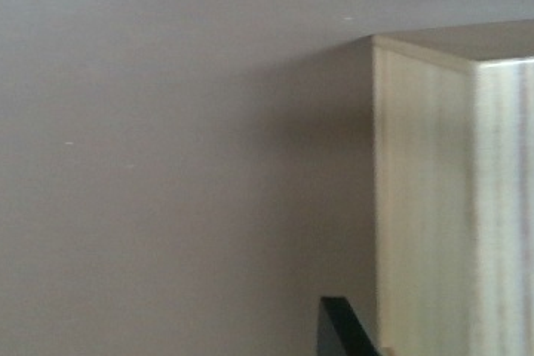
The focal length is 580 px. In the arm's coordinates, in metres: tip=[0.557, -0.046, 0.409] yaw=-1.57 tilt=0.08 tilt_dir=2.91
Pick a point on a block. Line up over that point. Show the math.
Block: pixel (515, 128)
Where the gripper would land: (183, 105)
Error right in the picture ~ 0.215 m
Error up in the picture ~ 0.014 m, ignoring height (the point only appears below the landing spot because of the viewpoint)
Picture right, in the arm's axes = (cos(yaw), sin(yaw)) = (cos(-1.57), sin(-1.57)) = (0.001, -1.000)
Picture up, in the arm's axes = (-sin(yaw), cos(yaw)) = (1.000, 0.001)
Move = error right * picture right + error up * picture up = 0.215 * (0.001, -1.000) + 0.014 * (1.000, 0.001) = (0.014, -0.215) m
Target = tip + move = (0.557, -0.046) + (0.014, -0.215) = (0.571, -0.261) m
Distance to move = sqrt(0.014**2 + (-0.215)**2) = 0.215 m
Lined up before the move (within 0.02 m)? 0.215 >= 0.02, so no
